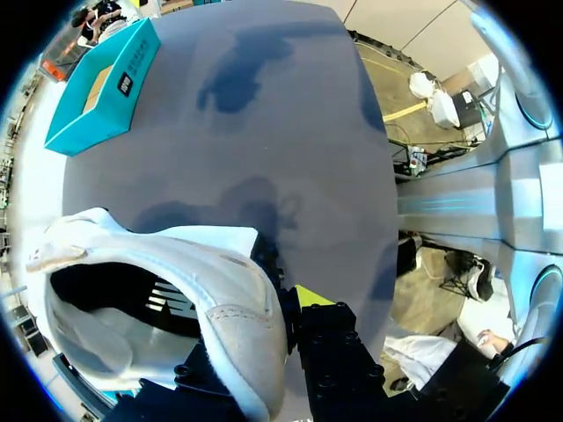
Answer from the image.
Question: How far off is point 182,224 from whoever took this picture?
A: 32.7 cm
B: 79.7 cm
C: 51.1 cm
Answer: A

Question: depth of point 179,103
A: 32.4 cm
B: 19.5 cm
Answer: A

Question: Can you see whether point 181,100 or point 389,166 is farther from the camera?
A: point 181,100
B: point 389,166
Answer: B

Question: Range to point 208,192?
A: 33.5 cm
B: 10.4 cm
C: 15.3 cm
D: 22.7 cm
Answer: A

Question: Work out how far point 296,214 is from the camera's viewpoint.
A: 35.7 cm
B: 18.3 cm
Answer: A

Question: Checking: how far is point 257,123 from point 296,214?
A: 39.7 cm
B: 20.4 cm
Answer: B

Question: depth from camera for point 257,123
A: 143.9 cm
B: 34.8 cm
C: 70.7 cm
D: 292.7 cm
Answer: B

